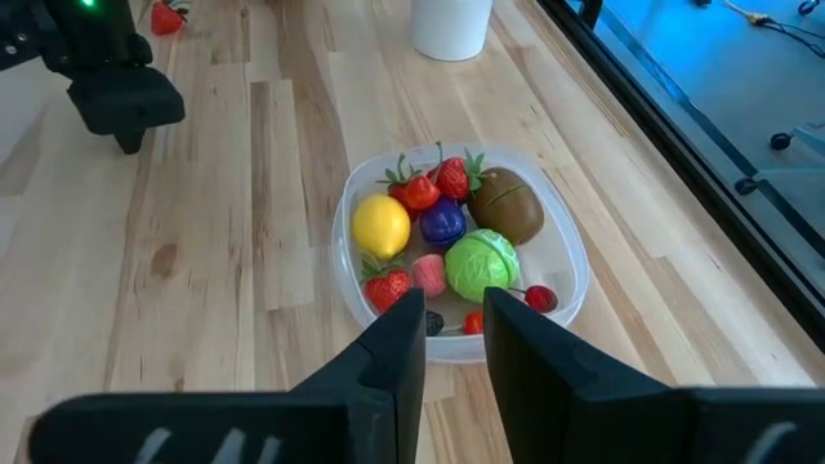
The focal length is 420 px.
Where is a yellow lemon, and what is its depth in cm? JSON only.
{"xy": [379, 218], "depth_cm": 30.5}
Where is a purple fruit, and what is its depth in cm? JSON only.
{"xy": [442, 221], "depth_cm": 31.3}
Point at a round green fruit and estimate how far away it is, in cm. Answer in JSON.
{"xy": [482, 258], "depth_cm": 28.9}
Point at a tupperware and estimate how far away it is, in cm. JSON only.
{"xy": [551, 255], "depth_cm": 34.9}
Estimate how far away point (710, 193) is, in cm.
39.1
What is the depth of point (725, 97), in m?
2.225
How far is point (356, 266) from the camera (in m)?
0.330
